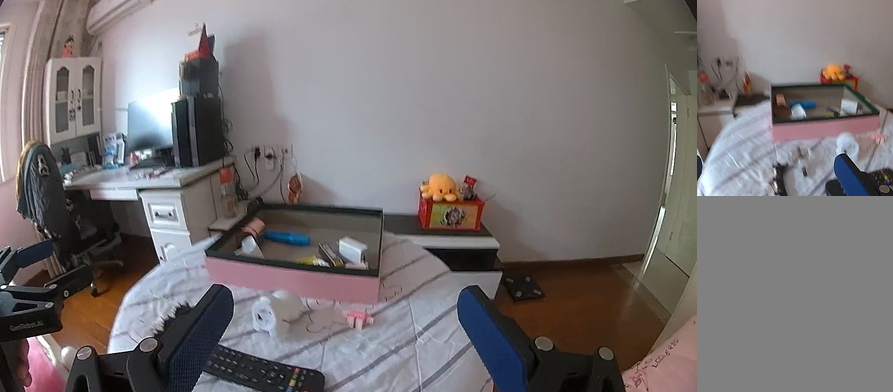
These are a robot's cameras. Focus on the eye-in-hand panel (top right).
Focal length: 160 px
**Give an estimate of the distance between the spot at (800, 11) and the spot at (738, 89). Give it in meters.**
Around 0.94 m, point to point.

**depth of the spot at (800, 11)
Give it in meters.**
The spot at (800, 11) sits about 1.30 m away.

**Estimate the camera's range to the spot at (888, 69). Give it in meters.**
Around 1.72 m.

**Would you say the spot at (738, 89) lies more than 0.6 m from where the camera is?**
Yes.

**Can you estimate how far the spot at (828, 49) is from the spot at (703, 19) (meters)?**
About 1.20 m.

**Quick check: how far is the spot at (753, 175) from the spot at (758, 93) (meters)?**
Estimated: 1.26 m.

